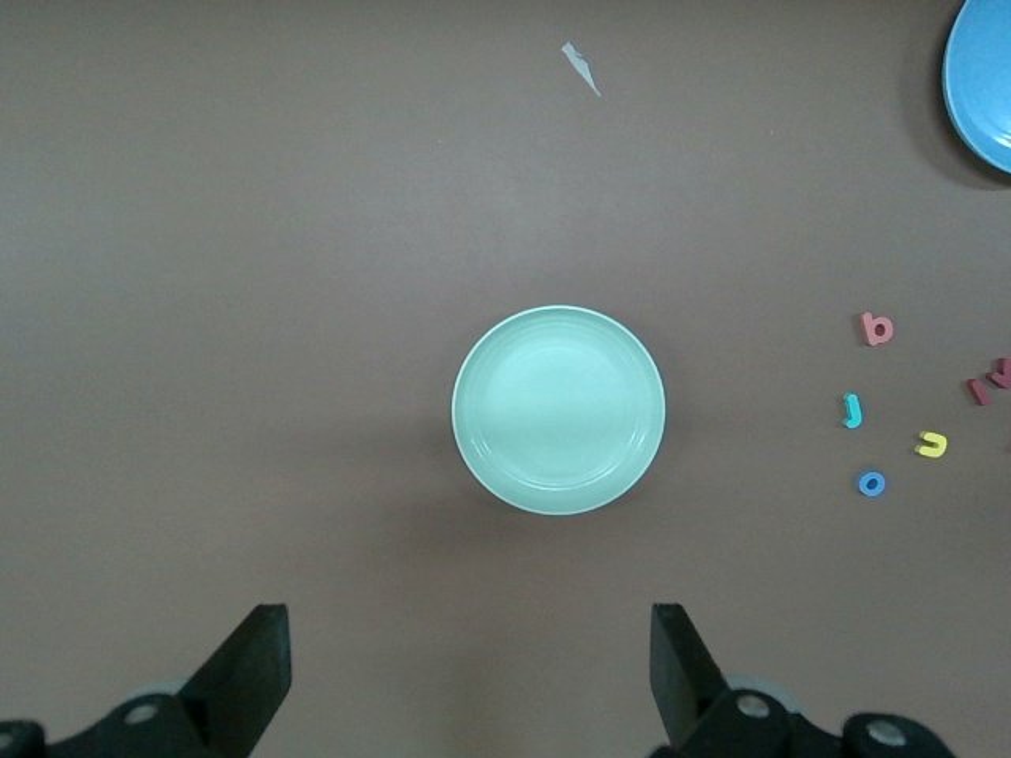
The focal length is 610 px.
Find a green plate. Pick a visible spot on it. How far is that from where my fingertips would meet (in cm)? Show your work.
Where the fingertips would meet: at (472, 617), depth ≈ 16.4 cm
Green plate: at (559, 409), depth ≈ 58.7 cm
Ahead = object depth - fingertip depth = 58.7 - 16.4 = 42.3 cm
Right of the fingertips ≈ 5.8 cm
Down from the fingertips ≈ -3.9 cm
Distance = √(ahead² + right² + down²) = √(42.3² + 5.8² + (-3.9)²) = 42.9 cm
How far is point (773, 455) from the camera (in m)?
0.598
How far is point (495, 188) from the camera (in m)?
0.563
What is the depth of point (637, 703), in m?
0.635
